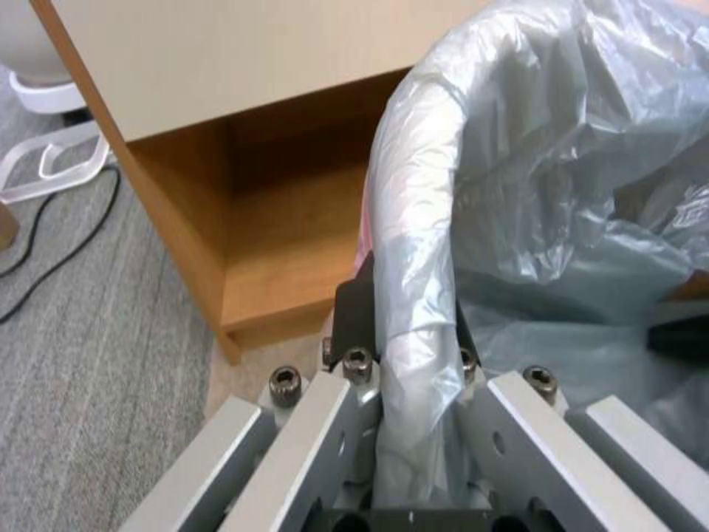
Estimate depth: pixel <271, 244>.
50.7 centimetres.
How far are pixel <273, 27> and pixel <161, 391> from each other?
40.4 centimetres.
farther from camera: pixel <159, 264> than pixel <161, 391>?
Yes.
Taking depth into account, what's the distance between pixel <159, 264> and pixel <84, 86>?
39.0 centimetres.
